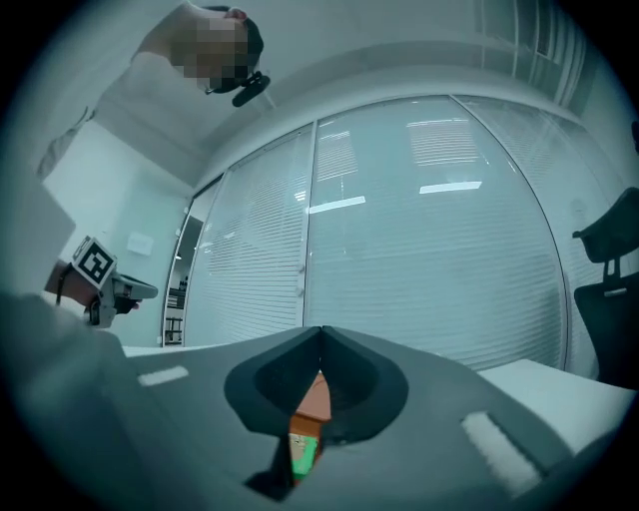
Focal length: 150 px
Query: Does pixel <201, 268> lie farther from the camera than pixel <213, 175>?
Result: no
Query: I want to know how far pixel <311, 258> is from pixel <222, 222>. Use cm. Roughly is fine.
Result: Roughly 89 cm in a straight line.
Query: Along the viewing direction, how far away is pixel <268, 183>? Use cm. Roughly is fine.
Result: It's roughly 94 cm from the lens.
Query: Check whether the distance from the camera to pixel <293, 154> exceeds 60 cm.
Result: yes
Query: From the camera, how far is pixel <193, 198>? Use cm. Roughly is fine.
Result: About 170 cm.
